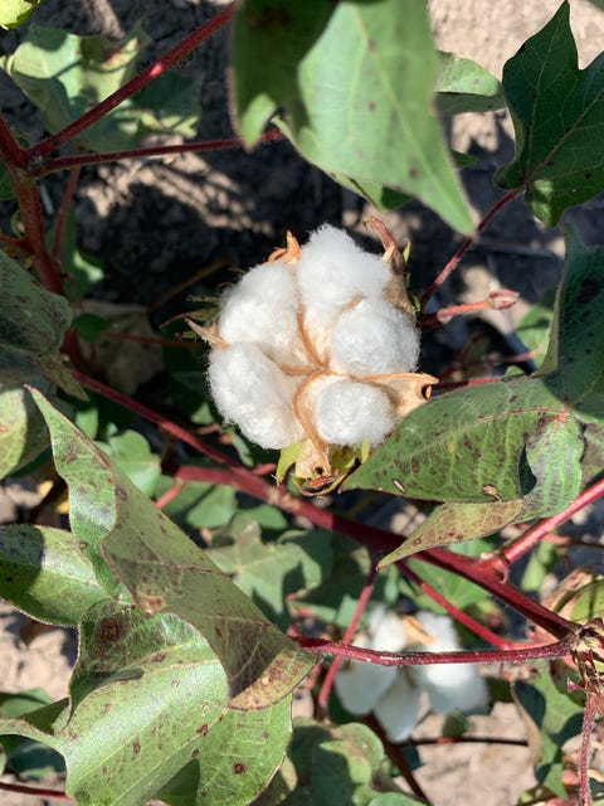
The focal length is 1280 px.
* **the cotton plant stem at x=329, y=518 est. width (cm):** 0.6
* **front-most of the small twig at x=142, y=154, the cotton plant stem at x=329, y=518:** small twig
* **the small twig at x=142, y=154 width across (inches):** 0.1
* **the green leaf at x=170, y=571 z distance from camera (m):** 0.353
